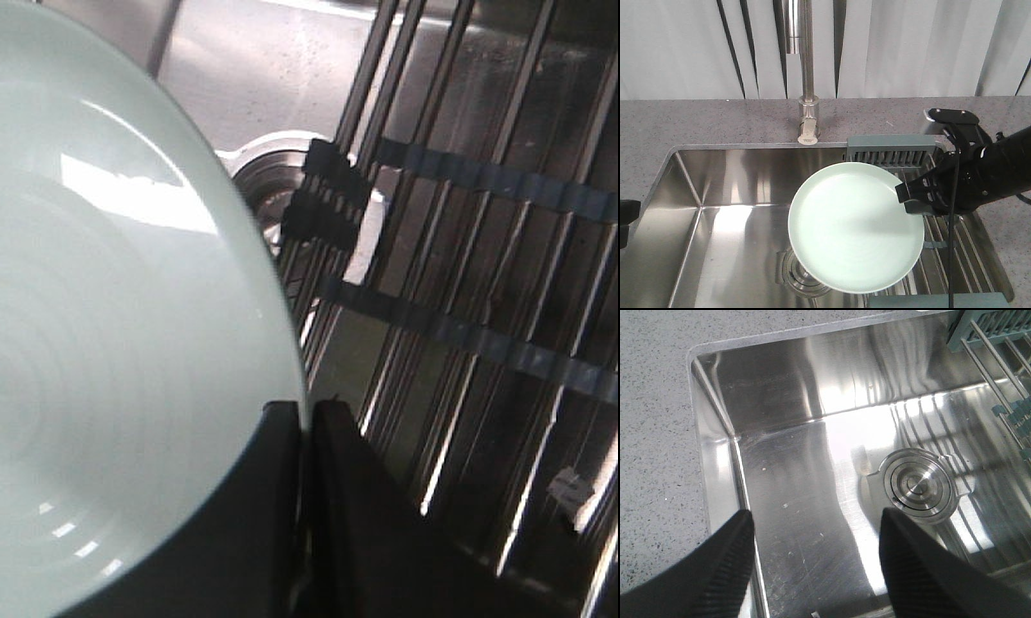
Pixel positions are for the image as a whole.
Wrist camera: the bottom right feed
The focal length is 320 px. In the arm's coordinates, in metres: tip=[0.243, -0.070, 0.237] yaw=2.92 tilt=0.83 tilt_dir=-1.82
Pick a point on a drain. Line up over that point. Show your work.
Drain: at (919, 486)
Spot straight below the gripper: (802, 587)
Error right in the image ≈ 0.188 m
Error up in the image ≈ 0.153 m
Image right, in the arm's axes = (cos(yaw), sin(yaw)) = (cos(2.92), sin(2.92)) = (-0.976, 0.220)
Image up, in the arm's axes = (-sin(yaw), cos(yaw)) = (-0.220, -0.976)
Move = error right · image right + error up · image up = 0.188 · (-0.976, 0.220) + 0.153 · (-0.220, -0.976) = (-0.217, -0.108) m
New position = tip + move = (0.243, -0.070) + (-0.217, -0.108) = (0.026, -0.178) m
Distance to move = √((-0.217)² + (-0.108)²) = 0.242 m
Lined up already (within 0.02 m)? 0.242 ≥ 0.02, so no
